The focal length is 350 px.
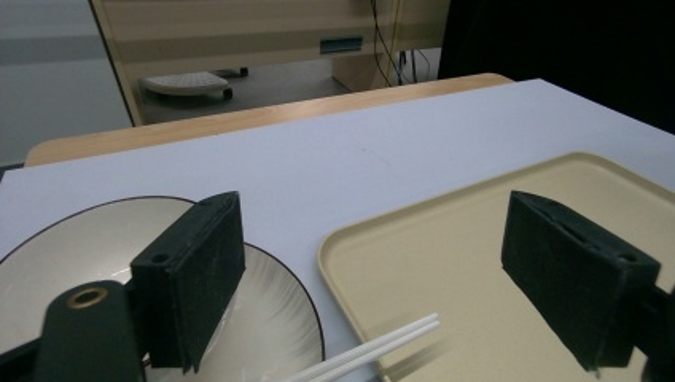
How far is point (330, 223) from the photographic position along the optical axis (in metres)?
0.303

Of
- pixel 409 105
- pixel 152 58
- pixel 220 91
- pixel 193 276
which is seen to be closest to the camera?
pixel 193 276

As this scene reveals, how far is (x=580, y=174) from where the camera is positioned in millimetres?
392

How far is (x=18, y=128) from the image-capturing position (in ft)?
3.504

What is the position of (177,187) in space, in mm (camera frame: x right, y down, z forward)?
(-151, -3, 328)

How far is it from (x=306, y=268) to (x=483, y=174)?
0.234 m

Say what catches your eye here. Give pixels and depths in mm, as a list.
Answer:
- tray [478, 239]: 298 mm
- chopsticks [374, 349]: 195 mm
- plate [280, 311]: 221 mm

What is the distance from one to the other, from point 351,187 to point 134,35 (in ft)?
3.704

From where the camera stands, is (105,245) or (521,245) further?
(105,245)

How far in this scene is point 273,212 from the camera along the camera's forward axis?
0.309m

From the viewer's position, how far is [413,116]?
0.485 metres

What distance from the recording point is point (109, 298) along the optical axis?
0.061 metres

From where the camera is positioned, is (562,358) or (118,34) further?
(118,34)

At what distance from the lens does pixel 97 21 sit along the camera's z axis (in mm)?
1048

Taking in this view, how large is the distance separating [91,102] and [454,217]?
50.20 inches

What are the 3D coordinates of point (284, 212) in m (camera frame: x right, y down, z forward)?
(-0.046, 0.020, 0.310)

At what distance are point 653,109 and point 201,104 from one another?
5.434 ft

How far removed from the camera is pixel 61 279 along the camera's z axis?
18.3cm
